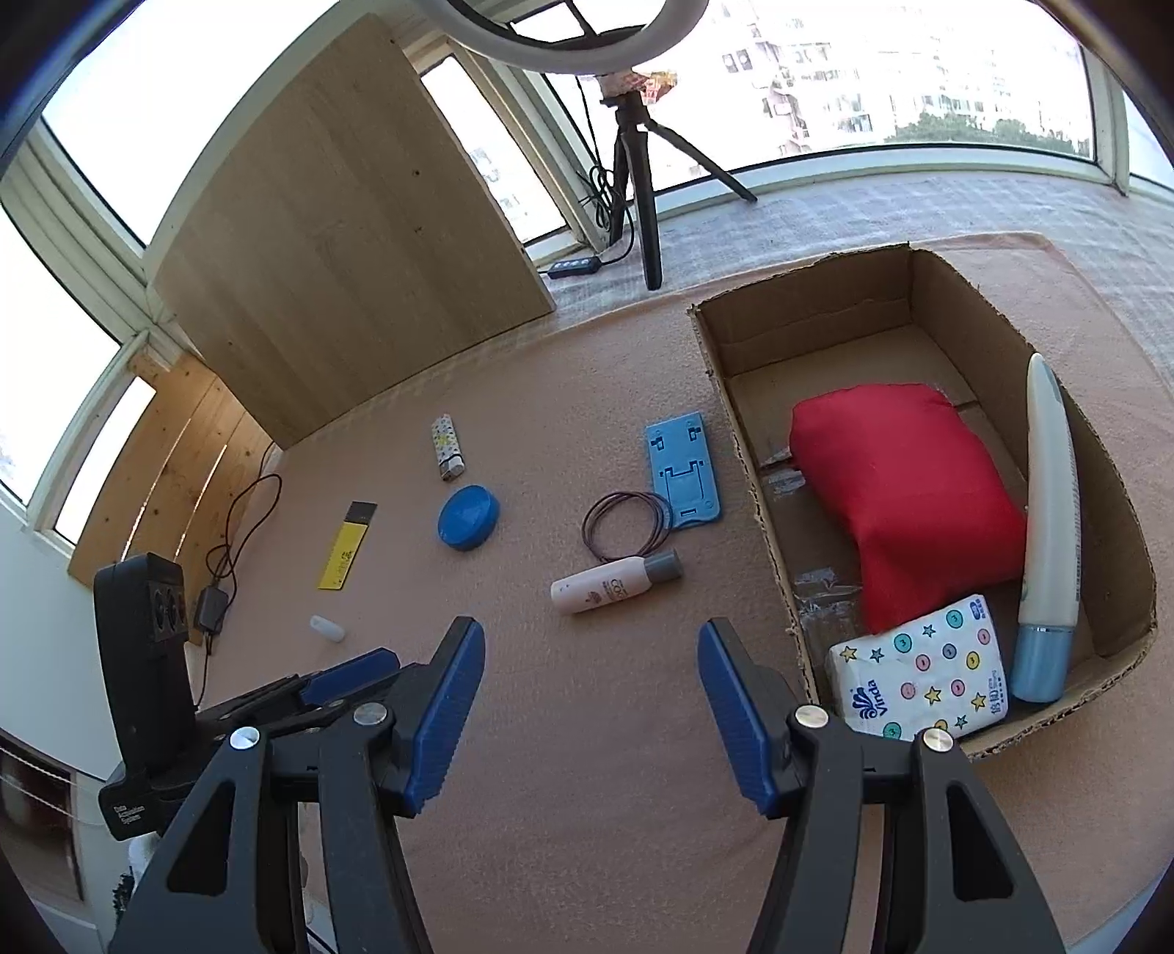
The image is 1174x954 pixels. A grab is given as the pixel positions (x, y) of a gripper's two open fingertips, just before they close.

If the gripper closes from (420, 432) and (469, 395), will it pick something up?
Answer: No

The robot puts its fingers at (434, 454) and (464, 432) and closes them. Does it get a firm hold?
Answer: Yes

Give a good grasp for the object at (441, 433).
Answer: [[432, 459], [467, 433]]

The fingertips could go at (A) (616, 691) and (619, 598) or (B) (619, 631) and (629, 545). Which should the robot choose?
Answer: B

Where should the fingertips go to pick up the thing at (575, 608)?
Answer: [[616, 556], [626, 619]]

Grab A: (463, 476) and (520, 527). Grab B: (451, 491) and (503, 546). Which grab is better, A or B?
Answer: B

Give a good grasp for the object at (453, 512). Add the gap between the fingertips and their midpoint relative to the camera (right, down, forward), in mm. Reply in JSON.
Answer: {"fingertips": [[443, 558], [498, 484]], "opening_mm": 70, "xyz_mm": [-88, 8, 331]}

